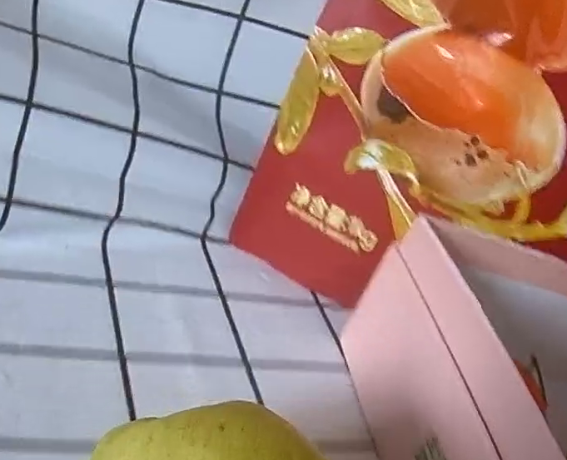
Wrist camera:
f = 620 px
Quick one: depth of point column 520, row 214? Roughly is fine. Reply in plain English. Point column 520, row 214 appears at a camera distance of 25 centimeters.
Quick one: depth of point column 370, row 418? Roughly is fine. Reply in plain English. Point column 370, row 418 appears at a camera distance of 22 centimeters.
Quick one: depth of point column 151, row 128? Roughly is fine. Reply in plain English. Point column 151, row 128 appears at a camera distance of 26 centimeters.
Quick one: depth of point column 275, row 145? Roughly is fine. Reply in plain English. Point column 275, row 145 appears at a camera distance of 27 centimeters.
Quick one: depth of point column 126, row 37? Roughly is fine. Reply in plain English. Point column 126, row 37 appears at a camera distance of 27 centimeters.
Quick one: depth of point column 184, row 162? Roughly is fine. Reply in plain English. Point column 184, row 162 appears at a camera distance of 27 centimeters.
